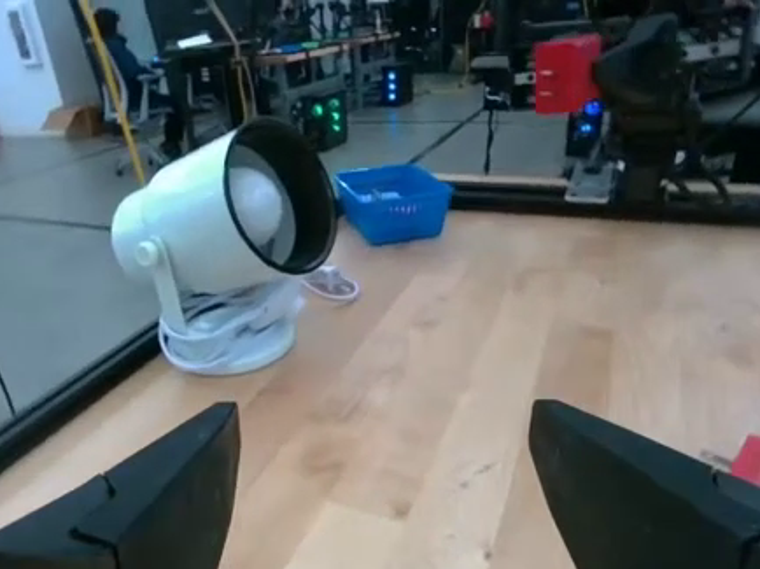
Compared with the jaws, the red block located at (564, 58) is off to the right.
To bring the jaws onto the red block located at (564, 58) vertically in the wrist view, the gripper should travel 9.4 cm up.
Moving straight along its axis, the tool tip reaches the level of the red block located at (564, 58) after 34.0 cm.
